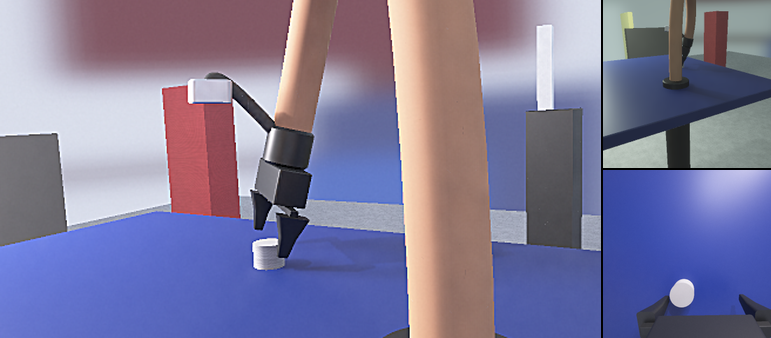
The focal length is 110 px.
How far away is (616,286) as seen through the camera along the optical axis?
172 mm

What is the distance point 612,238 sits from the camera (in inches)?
6.91

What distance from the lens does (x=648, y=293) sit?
16.8 cm

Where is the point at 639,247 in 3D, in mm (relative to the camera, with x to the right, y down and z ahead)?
(-72, -10, 172)

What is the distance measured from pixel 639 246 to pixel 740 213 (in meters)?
0.170

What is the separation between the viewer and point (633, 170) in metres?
0.178

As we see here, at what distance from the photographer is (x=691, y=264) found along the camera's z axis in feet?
0.541

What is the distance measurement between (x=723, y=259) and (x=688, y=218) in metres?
0.087

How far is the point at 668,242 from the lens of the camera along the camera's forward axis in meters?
0.169

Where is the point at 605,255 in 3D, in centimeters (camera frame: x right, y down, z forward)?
(-12.0, 0.1, 17.5)

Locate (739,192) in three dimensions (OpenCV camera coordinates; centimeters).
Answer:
(8.7, -10.2, 16.3)

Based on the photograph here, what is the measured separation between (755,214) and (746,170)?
76mm

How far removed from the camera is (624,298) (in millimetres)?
171

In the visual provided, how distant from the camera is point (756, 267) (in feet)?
0.514

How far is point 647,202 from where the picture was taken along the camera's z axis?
0.174 metres
